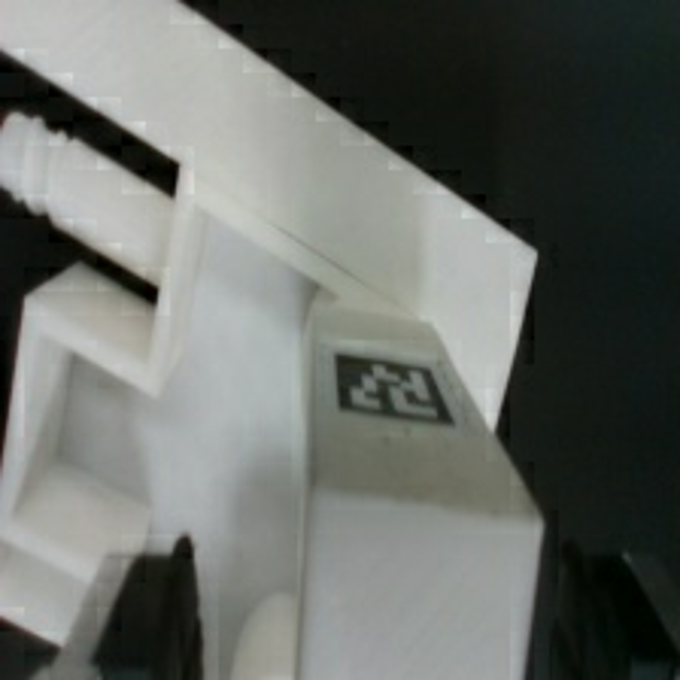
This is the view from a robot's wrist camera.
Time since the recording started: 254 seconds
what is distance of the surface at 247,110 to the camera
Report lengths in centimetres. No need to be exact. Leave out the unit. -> 12
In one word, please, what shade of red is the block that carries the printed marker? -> White
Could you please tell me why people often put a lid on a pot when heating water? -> A lid keeps heat and steam in, so the water boils sooner.
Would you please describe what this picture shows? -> It shows a close-up of white parts against a dark background, including a block with a square black-and-white tag and a ridged cylindrical piece at the left, with dark gripper fingers at the bottom edge.
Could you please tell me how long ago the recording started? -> The recording started 254 seconds ago.
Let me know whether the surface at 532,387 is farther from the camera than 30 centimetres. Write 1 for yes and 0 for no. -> 0
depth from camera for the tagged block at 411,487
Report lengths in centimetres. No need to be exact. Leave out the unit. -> 7
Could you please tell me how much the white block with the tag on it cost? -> I'm sorry, but the photo doesn't show what the block cost, so I can't tell.
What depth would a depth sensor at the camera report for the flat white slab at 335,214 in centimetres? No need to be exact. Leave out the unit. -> 13
